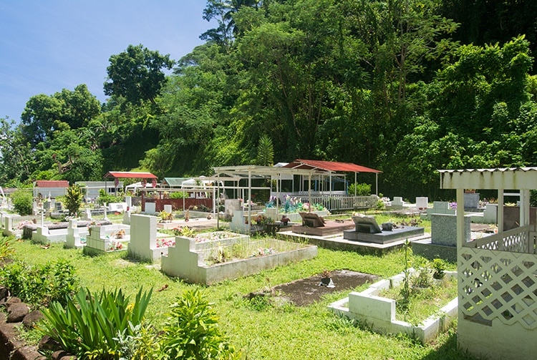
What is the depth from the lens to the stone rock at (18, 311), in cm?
480.1
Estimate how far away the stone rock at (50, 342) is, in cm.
380.6
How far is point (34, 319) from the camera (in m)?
4.59
